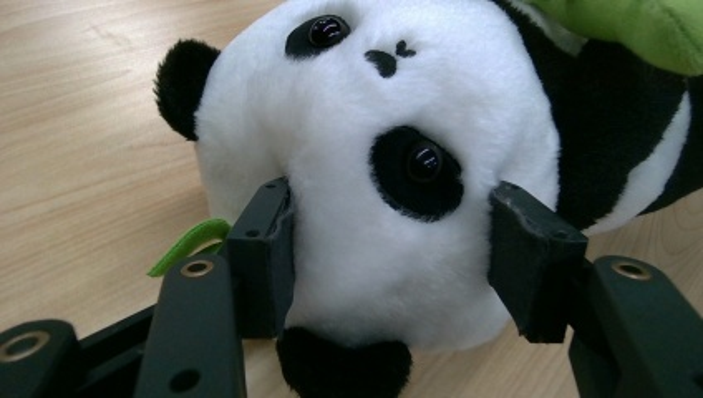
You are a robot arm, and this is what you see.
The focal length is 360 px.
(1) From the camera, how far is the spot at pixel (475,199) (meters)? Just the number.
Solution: 0.083
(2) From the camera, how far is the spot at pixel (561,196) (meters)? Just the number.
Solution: 0.099
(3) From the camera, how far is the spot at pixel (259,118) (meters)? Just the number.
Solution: 0.097
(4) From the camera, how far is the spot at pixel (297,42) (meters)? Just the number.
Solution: 0.097
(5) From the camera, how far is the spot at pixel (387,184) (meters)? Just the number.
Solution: 0.081
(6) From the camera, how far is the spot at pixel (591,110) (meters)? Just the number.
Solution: 0.098
